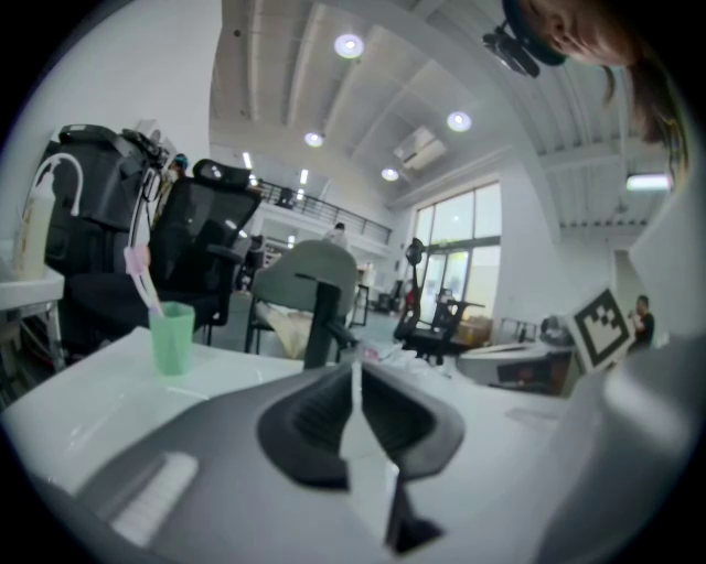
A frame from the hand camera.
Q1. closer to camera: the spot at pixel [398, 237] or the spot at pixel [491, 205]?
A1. spot at pixel [491, 205]

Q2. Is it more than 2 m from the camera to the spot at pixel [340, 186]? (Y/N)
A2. Y.

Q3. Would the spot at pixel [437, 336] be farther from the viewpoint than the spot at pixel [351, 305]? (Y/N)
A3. Y.

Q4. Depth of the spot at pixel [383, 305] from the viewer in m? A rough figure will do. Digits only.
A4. 4.9

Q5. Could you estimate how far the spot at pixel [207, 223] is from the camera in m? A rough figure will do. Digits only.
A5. 0.6

